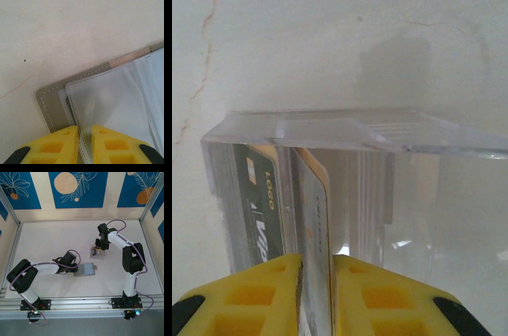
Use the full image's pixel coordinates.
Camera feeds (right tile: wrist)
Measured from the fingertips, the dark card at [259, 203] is 0.041 meters away.
